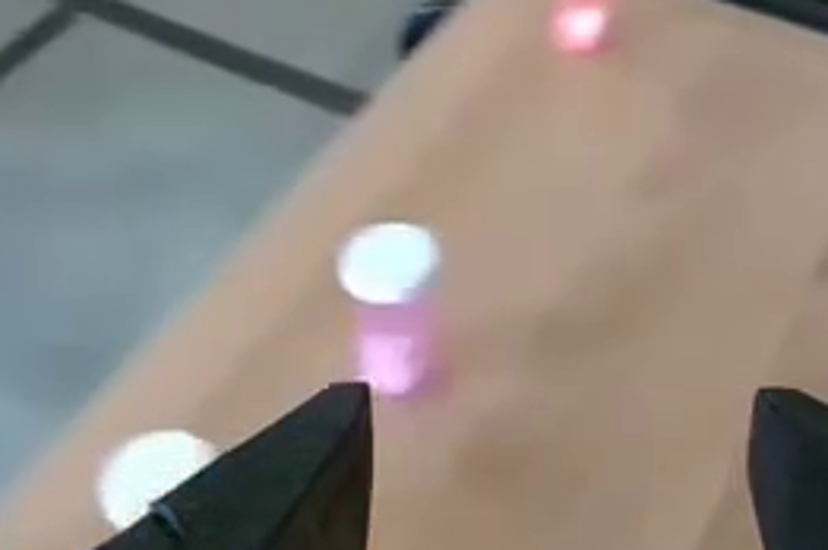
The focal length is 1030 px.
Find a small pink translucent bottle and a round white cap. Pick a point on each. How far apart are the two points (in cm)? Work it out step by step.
Small pink translucent bottle: at (393, 251), depth ≈ 30.5 cm
Round white cap: at (159, 456), depth ≈ 25.9 cm
Offset in the image plane ≈ 7.6 cm
Depth offset = 30.5 − 25.9 = 4.6 cm
Total distance = √(offset in the image plane² + depth offset²) = √(7.6² + 4.6²) = 8.9 cm
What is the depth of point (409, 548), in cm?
30.9
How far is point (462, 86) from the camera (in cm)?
44.4
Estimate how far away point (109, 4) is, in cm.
209.0
